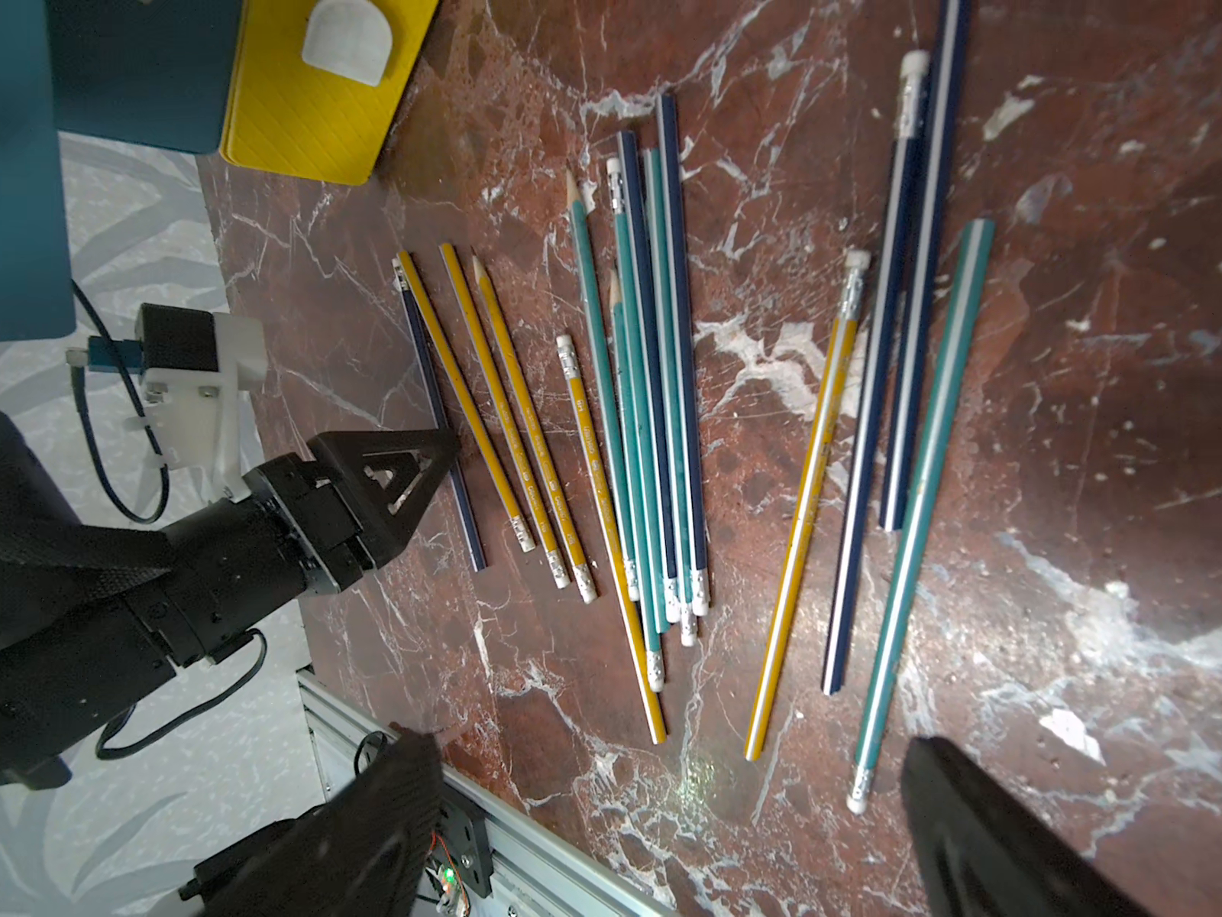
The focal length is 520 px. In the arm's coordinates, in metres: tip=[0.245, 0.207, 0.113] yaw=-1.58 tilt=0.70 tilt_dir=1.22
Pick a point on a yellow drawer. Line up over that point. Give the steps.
Yellow drawer: pixel (311, 95)
Where the gripper would land: (865, 558)
Error right in the image ≈ -0.281 m
Error up in the image ≈ 0.175 m
Image right, in the arm's axes = (cos(yaw), sin(yaw)) = (cos(-1.58), sin(-1.58)) = (-0.009, -1.000)
Image up, in the arm's axes = (-sin(yaw), cos(yaw)) = (1.000, -0.009)
Move = error right × image right + error up × image up = -0.281 × (-0.009, -1.000) + 0.175 × (1.000, -0.009) = (0.178, 0.279) m
New position = tip + move = (0.245, 0.207) + (0.178, 0.279) = (0.423, 0.486) m
Distance to move = √(0.178² + 0.279²) = 0.331 m
Lined up to begin with (within 0.02 m)? 0.331 ≥ 0.02, so no
